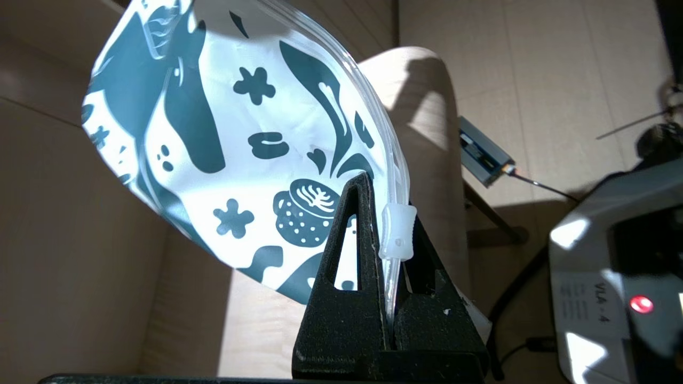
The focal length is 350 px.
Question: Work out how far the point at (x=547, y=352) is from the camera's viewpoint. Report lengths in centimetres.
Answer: 82.3 cm

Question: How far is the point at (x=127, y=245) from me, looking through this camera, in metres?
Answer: 0.421 m

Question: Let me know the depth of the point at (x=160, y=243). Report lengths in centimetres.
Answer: 45.0 cm

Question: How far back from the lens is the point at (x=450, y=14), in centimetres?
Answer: 128.3 cm

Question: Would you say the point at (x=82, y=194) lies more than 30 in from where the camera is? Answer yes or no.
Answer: no

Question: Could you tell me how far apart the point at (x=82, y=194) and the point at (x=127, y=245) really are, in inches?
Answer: 3.0 in

